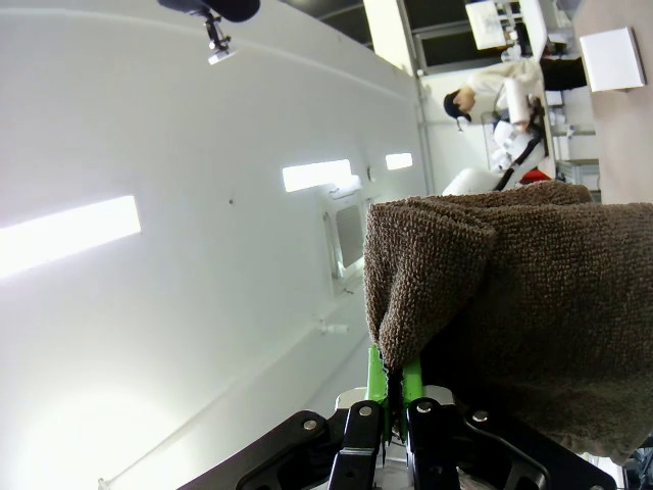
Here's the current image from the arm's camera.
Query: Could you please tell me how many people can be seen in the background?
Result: There is one person visible in the background.
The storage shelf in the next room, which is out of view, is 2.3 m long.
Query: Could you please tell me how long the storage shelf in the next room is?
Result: 2.3 m
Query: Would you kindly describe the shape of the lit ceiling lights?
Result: The lit ceiling lights are long, narrow rectangles.
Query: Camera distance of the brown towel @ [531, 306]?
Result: About 0.10 m.
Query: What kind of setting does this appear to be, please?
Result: An indoor room, like a lab or workshop
